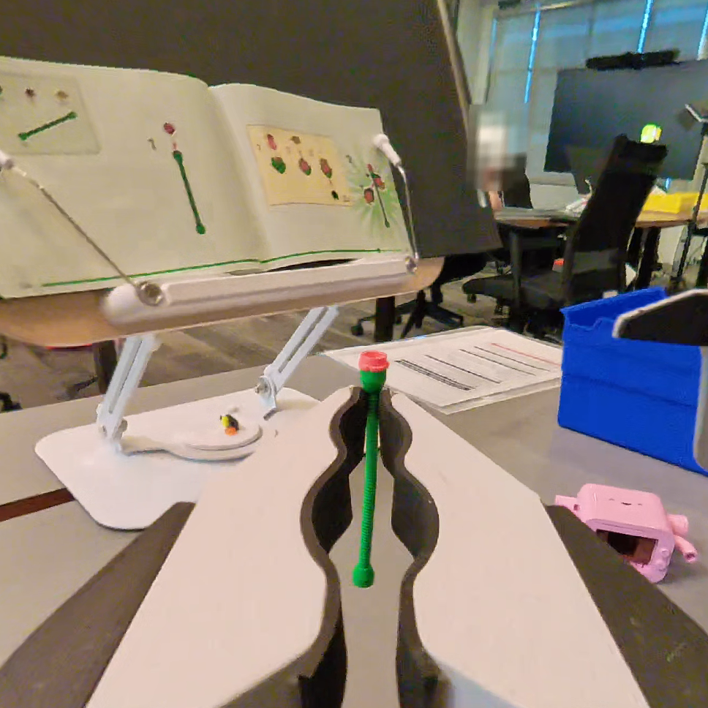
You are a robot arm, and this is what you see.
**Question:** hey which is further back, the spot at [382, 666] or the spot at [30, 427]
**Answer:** Between the spot at [382, 666] and the spot at [30, 427], the object deeper in the scene is the spot at [30, 427].

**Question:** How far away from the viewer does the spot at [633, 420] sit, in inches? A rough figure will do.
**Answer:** The spot at [633, 420] has a depth from the camera of 18 inches.

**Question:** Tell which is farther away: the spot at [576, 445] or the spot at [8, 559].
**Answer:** Checking the spot at [576, 445] against the spot at [8, 559], the farther from the camera turns out to be the spot at [576, 445].

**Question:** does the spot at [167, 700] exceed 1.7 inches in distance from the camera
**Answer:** Yes

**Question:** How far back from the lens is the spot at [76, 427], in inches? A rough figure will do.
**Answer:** The distance between the lens and the spot at [76, 427] is 18 inches.

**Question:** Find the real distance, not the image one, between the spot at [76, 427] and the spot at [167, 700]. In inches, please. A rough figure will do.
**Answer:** The estimated distance from the spot at [167, 700] to the spot at [76, 427] is 18 inches.

